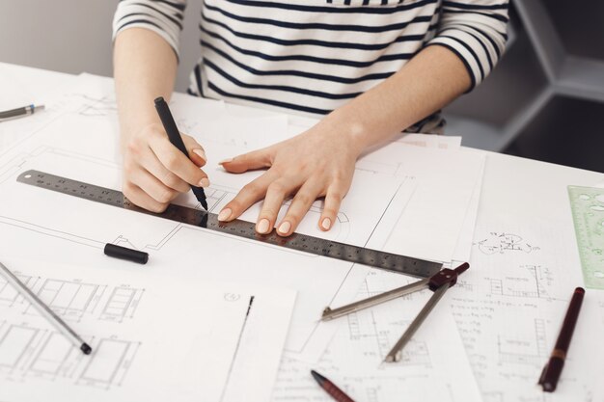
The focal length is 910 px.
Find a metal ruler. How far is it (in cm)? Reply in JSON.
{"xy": [236, 227], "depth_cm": 84.6}
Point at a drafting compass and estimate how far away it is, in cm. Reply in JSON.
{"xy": [429, 283], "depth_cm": 78.3}
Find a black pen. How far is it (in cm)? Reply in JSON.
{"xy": [177, 141], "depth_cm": 83.9}
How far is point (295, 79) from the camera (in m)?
1.066
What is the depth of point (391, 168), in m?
0.948
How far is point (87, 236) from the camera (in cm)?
82.3
